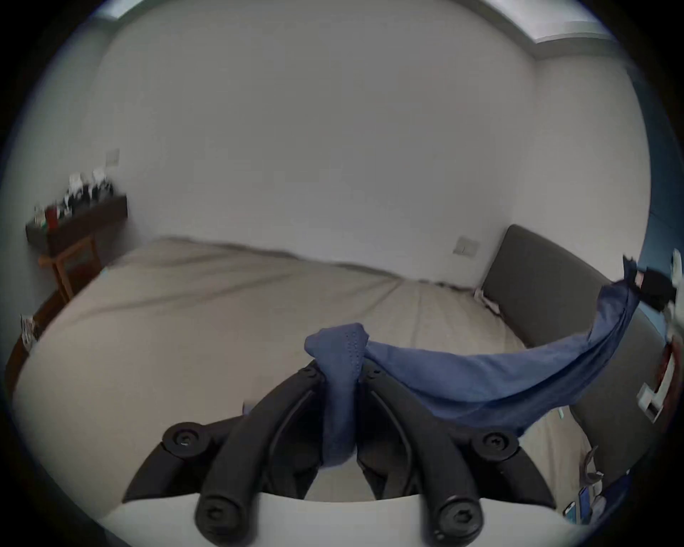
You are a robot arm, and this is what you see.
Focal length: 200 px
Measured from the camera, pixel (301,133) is 69.1 cm away.
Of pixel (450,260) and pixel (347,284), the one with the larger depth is pixel (450,260).
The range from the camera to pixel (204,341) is 41.5 cm.
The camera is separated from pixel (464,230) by 95.3 cm.
